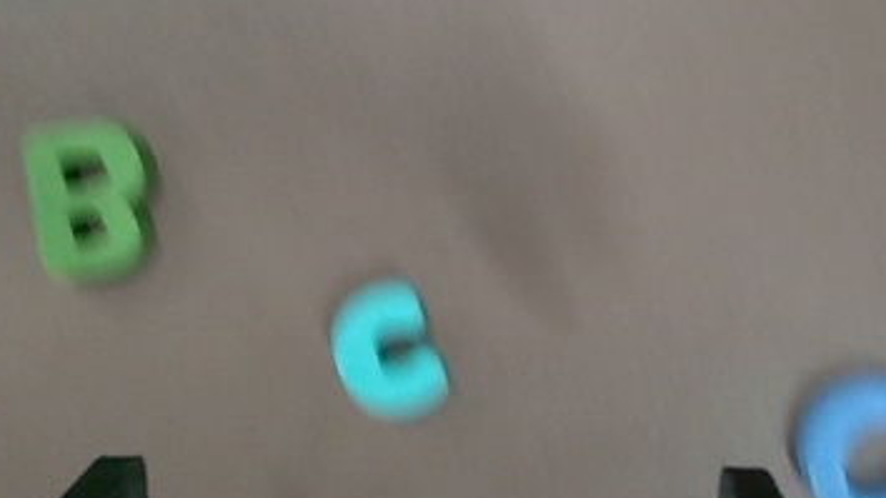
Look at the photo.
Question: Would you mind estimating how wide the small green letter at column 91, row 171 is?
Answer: 2.4 centimeters

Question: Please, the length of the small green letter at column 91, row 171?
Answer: 3.4 centimeters

